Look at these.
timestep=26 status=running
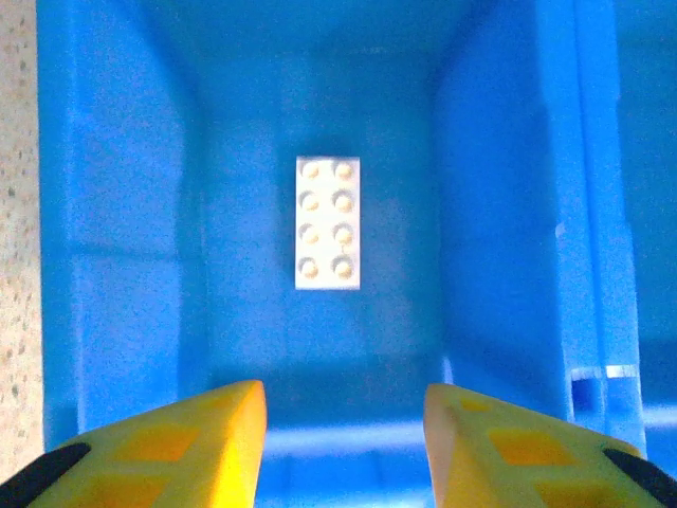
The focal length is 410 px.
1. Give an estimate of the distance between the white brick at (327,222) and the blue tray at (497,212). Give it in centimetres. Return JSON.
{"estimate_cm": 8.0}
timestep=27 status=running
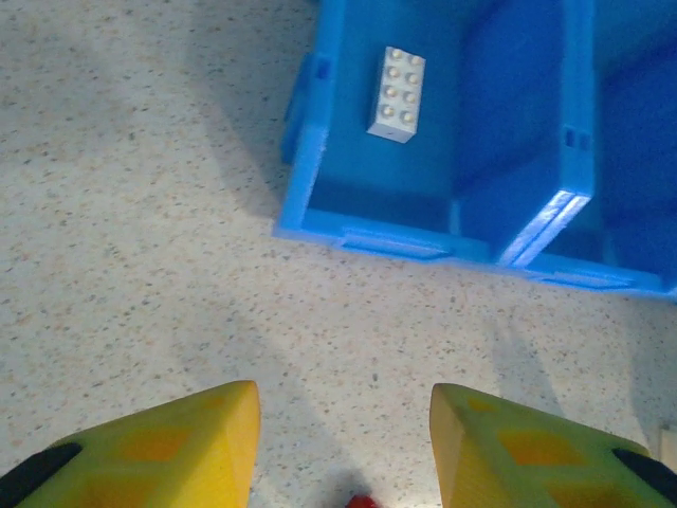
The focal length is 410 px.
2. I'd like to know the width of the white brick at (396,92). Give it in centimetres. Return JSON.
{"estimate_cm": 3.2}
